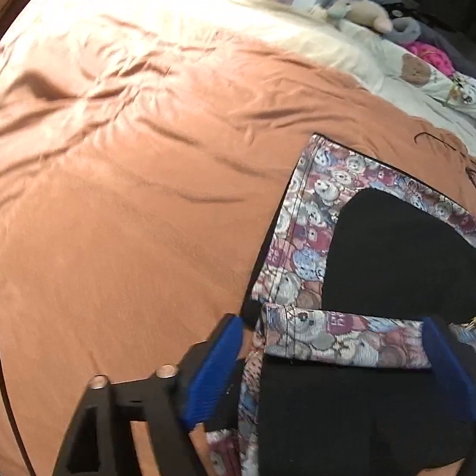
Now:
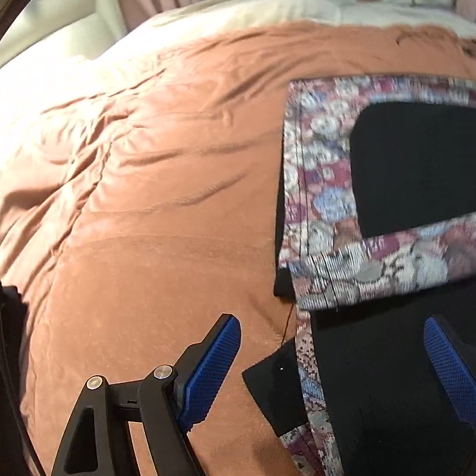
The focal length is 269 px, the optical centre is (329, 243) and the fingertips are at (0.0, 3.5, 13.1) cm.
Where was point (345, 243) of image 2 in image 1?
[308, 302]
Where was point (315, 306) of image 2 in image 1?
[277, 354]
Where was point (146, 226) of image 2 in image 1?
[140, 194]
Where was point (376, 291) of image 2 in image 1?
[322, 356]
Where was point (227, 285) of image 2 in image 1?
[198, 290]
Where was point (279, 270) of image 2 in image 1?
[249, 300]
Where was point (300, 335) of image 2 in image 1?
[251, 358]
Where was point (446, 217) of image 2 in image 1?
[392, 316]
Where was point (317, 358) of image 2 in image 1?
[261, 382]
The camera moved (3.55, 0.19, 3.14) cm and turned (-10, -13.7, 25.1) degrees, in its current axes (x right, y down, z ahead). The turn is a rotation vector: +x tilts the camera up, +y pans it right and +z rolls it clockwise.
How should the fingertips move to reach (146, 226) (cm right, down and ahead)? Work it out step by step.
Match in image 1: (140, 194)
Lens distortion: large, but it mostly cancels out here
With the camera's turn undone = (140, 194) rotated by (10, 13.7, -25.1) degrees = (208, 219)
Parallax in x = 208 - 146 = 62 px
Pixels from centre = 208 - 329 = -121 px
Depth = (focal length * move right - pixels from centre * move ahead) / parallax = (269 * 3.55 - (-121) * 3.14) / 62 = (954.95 - (-379.94)) / 62 = 1334.89 / 62 = 21.5 cm
Right of the camera: about -17.7 cm
Down from the camera: about -1.6 cm
Offset = (right, down, depth) - fingertips = (-17.7, -1.6, 21.5) - (0.0, 3.5, 13.1) = (-17.7, -5.1, 8.4) cm
Between the fingers? no
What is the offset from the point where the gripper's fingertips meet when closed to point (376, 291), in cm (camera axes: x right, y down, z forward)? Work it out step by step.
Match in image 1: (322, 356)
Lens distortion: small
With the camera's turn undone = (322, 356) rotated by (10, 13.7, -25.1) degrees = (423, 287)
Parallax in x = 423 - 376 = 47 px
Pixels from centre = 423 - 329 = 94 px
Depth = (focal length * move right - pixels from centre * move ahead) / parallax = (269 * 3.55 - 94 * 3.14) / 47 = (954.95 - 295.16) / 47 = 659.79 / 47 = 14.0 cm
Right of the camera = (x - centre x) * depth / focal length = (376 - 329) * 14.0 / 269 = 2.4 cm
Down from the camera = (y - centre y) * depth / focal length = (291 - 243) * 14.0 / 269 = 2.5 cm
Offset = (right, down, depth) - fingertips = (2.4, 2.5, 14.0) - (0.0, 3.5, 13.1) = (2.4, -1.0, 0.9) cm
Between the fingers? maybe
